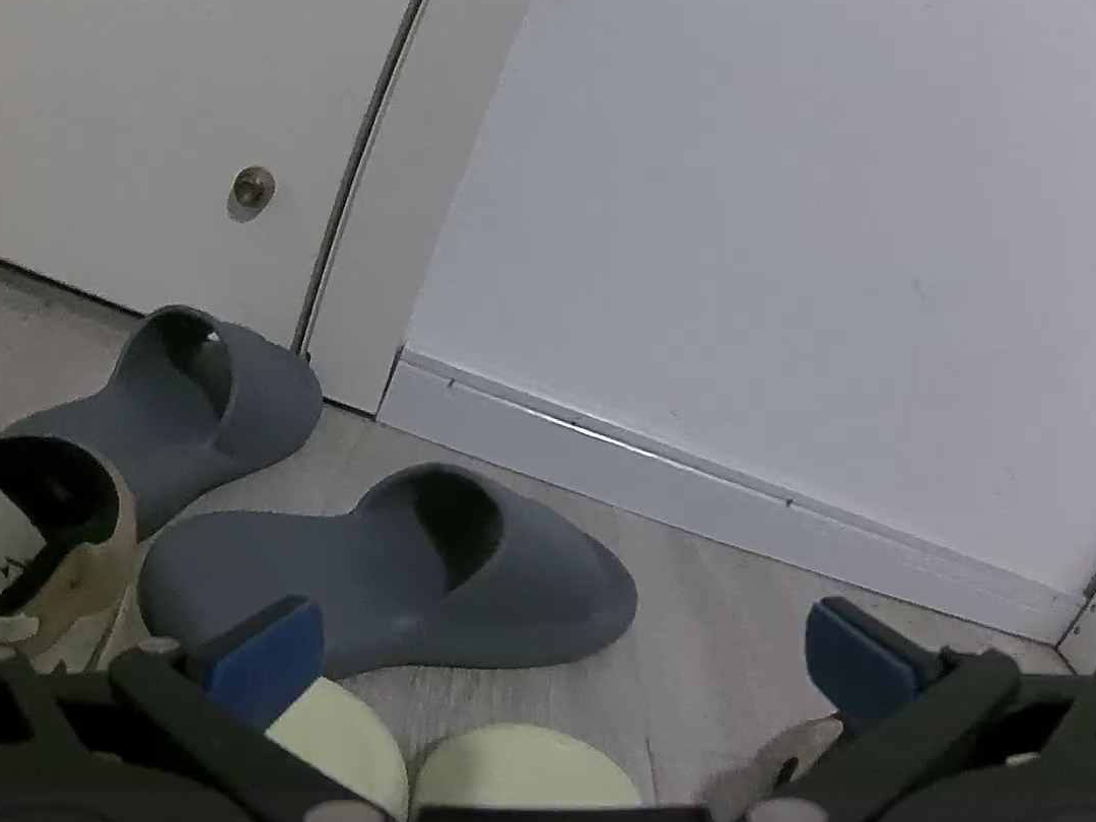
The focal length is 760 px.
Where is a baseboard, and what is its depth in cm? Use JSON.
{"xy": [715, 484], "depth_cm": 57.6}
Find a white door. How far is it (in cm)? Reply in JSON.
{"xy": [46, 16], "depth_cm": 42.1}
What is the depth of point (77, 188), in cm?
47.3
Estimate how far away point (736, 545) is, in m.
0.594
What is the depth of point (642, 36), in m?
0.469
